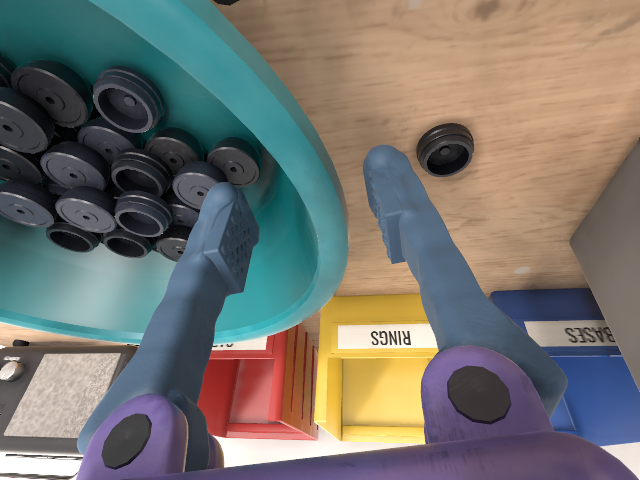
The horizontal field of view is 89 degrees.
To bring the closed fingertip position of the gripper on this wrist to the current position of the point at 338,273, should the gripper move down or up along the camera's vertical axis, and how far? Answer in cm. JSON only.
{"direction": "down", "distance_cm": 3.3}

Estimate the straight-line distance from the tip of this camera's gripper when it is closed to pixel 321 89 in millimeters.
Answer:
68

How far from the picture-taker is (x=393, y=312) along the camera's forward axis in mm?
339

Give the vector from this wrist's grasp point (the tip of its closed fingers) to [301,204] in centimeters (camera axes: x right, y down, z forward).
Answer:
(-0.4, -0.1, 3.1)

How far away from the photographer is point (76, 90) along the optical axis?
154mm

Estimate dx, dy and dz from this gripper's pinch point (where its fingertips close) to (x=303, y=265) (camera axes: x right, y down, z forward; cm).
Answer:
(-0.4, 3.2, 4.4)

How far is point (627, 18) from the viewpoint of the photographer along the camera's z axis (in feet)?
0.447

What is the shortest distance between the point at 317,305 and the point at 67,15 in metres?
0.176

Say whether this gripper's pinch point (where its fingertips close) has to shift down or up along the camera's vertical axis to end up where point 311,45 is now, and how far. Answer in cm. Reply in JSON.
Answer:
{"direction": "up", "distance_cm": 7.2}

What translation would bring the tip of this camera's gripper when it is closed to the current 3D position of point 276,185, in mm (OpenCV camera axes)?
(-23, -18, 76)

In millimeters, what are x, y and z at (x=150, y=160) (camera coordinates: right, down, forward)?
(-94, -44, 180)

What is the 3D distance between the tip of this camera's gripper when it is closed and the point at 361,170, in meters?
0.087

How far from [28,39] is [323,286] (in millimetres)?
179

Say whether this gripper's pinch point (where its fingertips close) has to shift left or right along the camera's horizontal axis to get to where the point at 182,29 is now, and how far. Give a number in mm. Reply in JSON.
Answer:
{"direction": "left", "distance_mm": 23}

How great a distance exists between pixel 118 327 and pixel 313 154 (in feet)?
0.753

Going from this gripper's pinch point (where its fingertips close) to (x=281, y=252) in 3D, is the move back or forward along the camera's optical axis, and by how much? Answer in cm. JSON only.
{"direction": "forward", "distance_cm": 7.5}

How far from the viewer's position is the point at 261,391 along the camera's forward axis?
0.531 meters

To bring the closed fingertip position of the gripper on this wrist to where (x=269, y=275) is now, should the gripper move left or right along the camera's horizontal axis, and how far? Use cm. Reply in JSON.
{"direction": "left", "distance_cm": 2.9}

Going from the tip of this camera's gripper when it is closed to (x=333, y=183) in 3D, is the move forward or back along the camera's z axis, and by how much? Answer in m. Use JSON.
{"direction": "back", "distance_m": 0.029}

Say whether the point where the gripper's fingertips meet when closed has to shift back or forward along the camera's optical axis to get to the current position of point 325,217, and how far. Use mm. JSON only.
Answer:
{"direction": "back", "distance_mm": 19}
